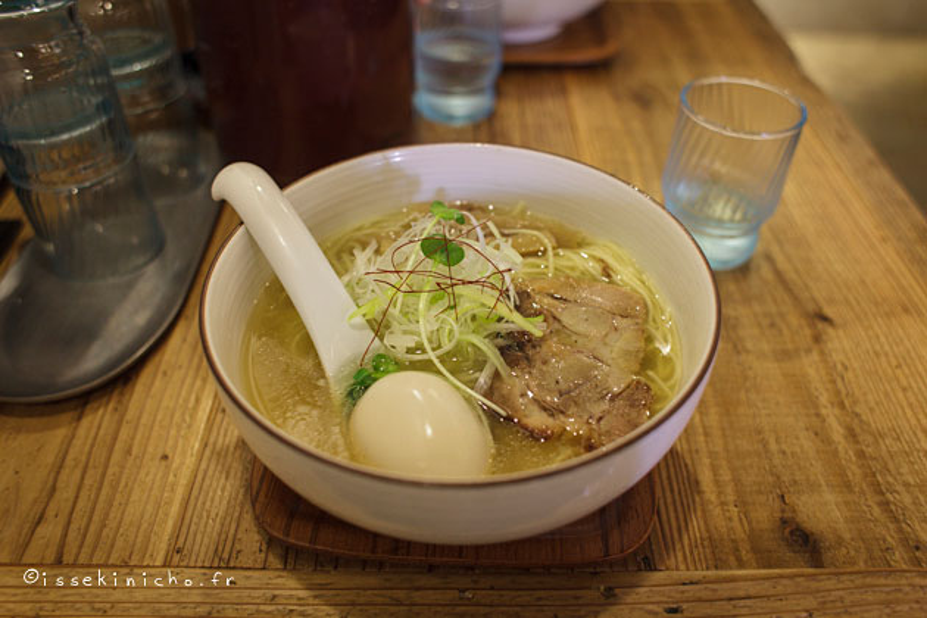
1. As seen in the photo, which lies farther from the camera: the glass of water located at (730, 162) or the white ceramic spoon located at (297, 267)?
The glass of water.
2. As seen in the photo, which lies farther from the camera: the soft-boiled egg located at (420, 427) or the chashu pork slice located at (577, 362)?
The chashu pork slice.
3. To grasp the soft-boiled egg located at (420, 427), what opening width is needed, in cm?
3.5cm.
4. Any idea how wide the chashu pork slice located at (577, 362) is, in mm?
59mm.
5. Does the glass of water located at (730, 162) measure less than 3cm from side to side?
No.
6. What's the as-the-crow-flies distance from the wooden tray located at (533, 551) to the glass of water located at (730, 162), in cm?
23.6cm.
